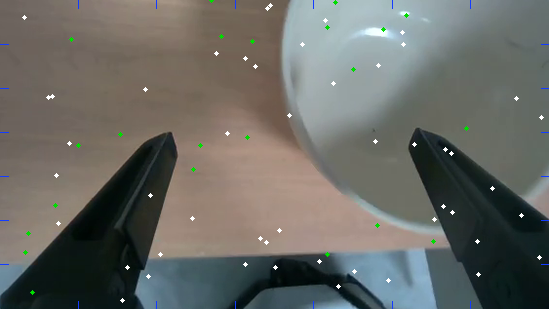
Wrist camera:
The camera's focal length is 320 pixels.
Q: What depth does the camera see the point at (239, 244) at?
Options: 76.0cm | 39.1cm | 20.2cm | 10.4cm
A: 20.2cm
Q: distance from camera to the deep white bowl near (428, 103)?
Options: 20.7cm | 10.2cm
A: 20.7cm
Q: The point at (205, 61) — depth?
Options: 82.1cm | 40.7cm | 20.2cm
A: 20.2cm
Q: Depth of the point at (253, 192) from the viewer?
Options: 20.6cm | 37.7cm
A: 20.6cm
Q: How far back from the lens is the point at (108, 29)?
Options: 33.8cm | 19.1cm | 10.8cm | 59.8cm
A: 19.1cm
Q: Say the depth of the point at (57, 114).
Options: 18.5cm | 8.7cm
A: 18.5cm
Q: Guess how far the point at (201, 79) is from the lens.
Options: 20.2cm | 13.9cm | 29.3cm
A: 20.2cm
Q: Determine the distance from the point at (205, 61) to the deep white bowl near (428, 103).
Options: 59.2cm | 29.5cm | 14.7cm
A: 14.7cm
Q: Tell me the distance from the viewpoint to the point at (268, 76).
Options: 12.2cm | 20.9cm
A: 20.9cm
